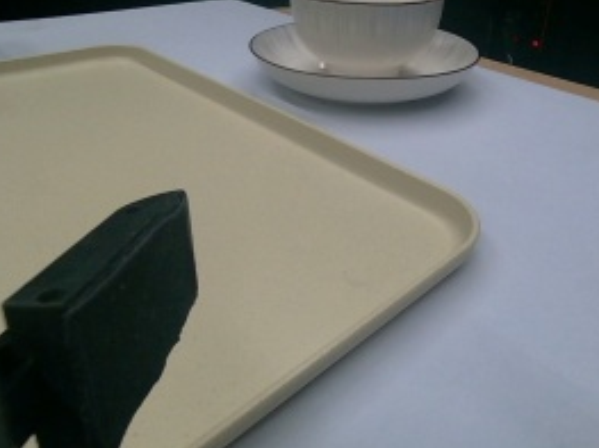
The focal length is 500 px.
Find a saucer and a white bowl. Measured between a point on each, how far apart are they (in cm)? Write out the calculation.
Saucer: pixel (417, 85), depth ≈ 33.4 cm
White bowl: pixel (367, 17), depth ≈ 33.4 cm
Offset across the image ≈ 5.7 cm
Depth offset = 33.4 - 33.4 = 0.0 cm
Straight-line distance = √(offset across the image² + depth offset²) = √(5.7² + 0.0²) = 5.7 cm
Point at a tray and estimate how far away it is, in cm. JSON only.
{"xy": [28, 142], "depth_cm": 28.3}
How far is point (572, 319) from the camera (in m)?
0.187
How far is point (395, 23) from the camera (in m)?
0.340
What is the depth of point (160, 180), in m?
0.255
